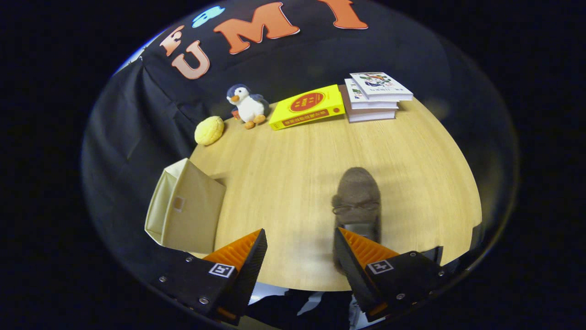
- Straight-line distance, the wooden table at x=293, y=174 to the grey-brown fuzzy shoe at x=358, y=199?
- That's roughly 0.202 meters.
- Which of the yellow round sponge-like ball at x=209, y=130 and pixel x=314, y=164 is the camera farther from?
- The yellow round sponge-like ball at x=209, y=130, by depth.
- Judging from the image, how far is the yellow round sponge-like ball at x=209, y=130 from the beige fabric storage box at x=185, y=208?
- Around 0.482 meters.
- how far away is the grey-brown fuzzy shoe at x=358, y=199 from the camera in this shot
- It's about 0.224 meters away.
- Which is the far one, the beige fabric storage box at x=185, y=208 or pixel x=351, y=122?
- I'd go with pixel x=351, y=122.
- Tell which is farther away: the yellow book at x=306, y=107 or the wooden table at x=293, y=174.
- I think the yellow book.
